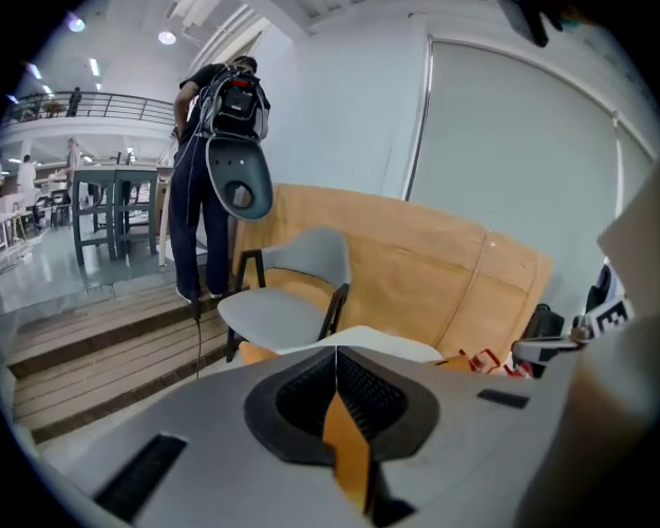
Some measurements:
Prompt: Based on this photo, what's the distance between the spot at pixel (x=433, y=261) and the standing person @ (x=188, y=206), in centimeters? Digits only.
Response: 125.6

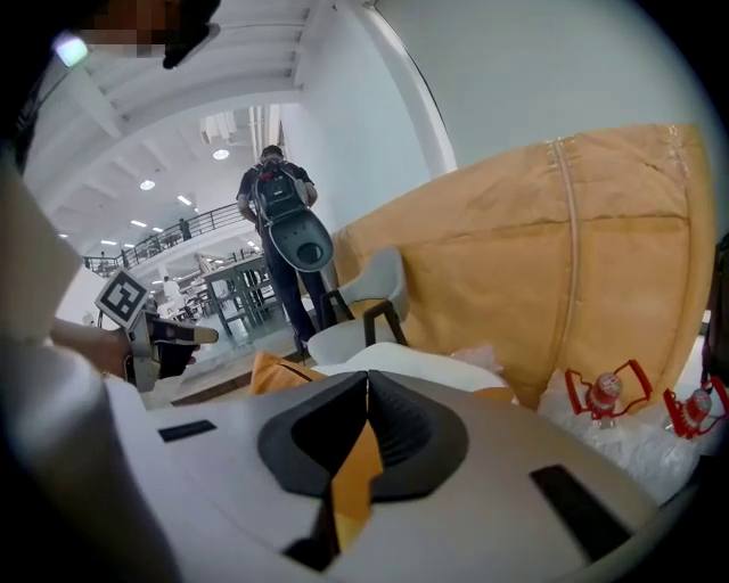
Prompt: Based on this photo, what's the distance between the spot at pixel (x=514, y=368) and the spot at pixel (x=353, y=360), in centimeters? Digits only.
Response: 57.0

